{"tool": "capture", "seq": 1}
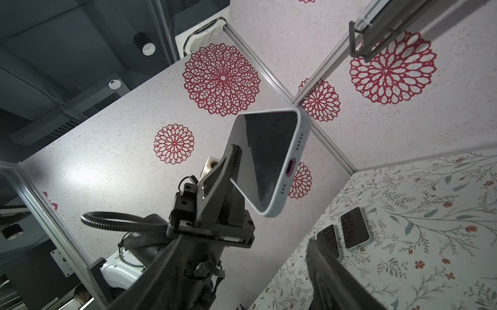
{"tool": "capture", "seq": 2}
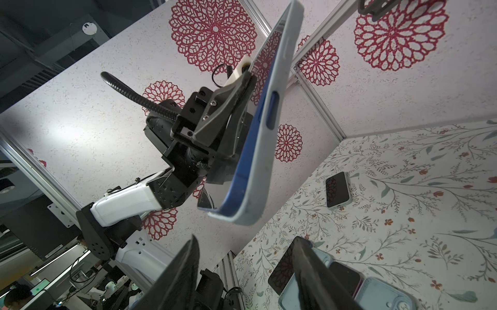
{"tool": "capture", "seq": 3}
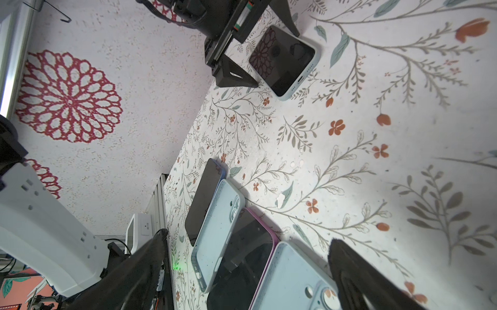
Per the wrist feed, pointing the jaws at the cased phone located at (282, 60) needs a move up.
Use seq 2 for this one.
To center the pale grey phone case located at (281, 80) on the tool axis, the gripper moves 0.020m to the right and 0.077m up.
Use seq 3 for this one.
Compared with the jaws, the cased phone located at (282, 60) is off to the right.
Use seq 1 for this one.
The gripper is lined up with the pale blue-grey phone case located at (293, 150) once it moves 0.030m to the right and 0.038m up.
